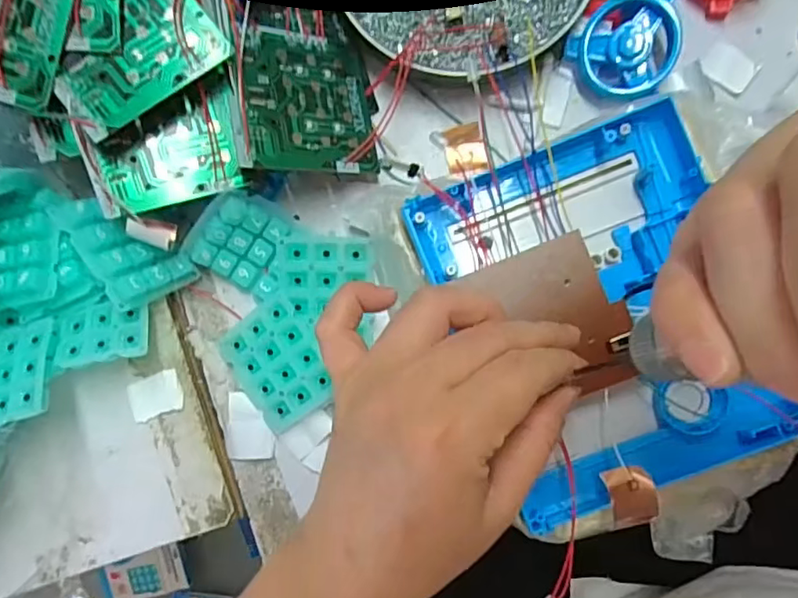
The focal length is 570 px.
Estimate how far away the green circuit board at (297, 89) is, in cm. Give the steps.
Edges: (294, 32), (294, 170)
True size ≈ 6.9 cm
Apparent size = 170 − 32 = 138 px
Distance from the camera = focal length × true size ÷ apparent size = 570 × 6.9 ÷ 138 = 28.5 cm
